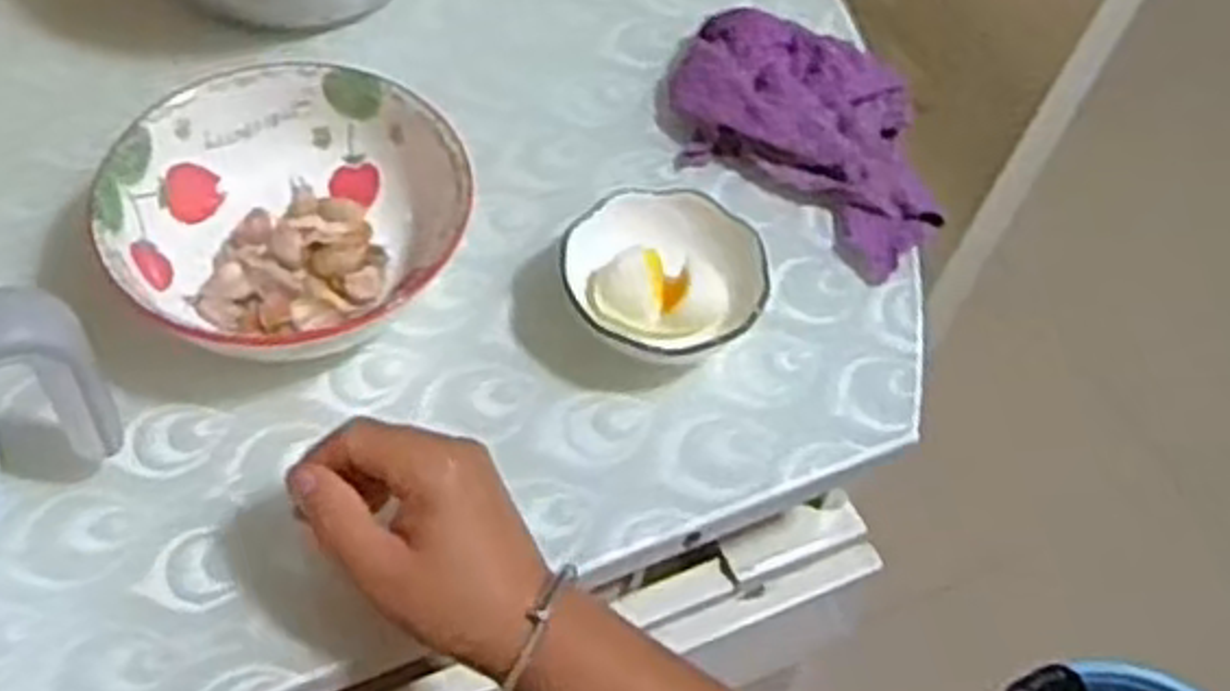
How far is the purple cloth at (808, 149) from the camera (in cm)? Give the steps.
Endpoints: (679, 49), (944, 221)
Physical span ~ 18.1 cm
Span in the image = sqrt((944 - 679)**2 + (221 - 49)**2) = 316 px
Focal length ~ 1310 px
Depth = focal length * physical span / span in the image = 1310 * 18.1 / 316 = 75.0 cm
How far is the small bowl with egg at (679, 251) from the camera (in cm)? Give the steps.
Endpoints: (560, 276), (771, 276)
Physical span ~ 10.5 cm
Span in the image = 771 - 560 = 211 px
Depth = focal length * physical span / span in the image = 1310 * 10.5 / 211 = 65.2 cm
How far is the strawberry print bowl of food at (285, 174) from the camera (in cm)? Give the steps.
Endpoints: (87, 210), (473, 210)
Physical span ~ 19.3 cm
Span in the image = 473 - 87 = 386 px
Depth = focal length * physical span / span in the image = 1310 * 19.3 / 386 = 65.5 cm
